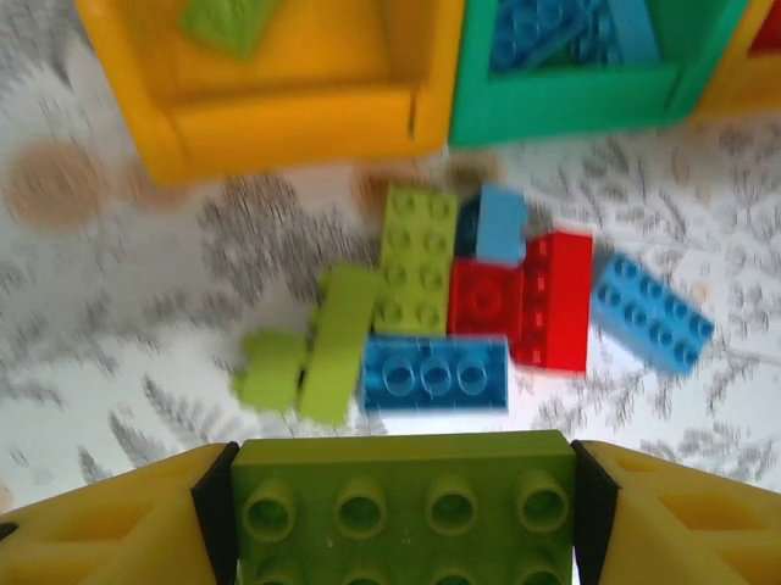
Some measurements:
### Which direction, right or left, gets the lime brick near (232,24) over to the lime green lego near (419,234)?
right

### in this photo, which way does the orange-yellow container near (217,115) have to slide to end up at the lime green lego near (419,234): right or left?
right

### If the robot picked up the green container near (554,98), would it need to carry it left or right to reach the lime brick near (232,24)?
left

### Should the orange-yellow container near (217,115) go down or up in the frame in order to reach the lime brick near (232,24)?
up

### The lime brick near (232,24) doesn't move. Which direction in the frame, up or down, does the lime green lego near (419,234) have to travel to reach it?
up

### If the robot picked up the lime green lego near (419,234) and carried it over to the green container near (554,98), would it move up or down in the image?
up

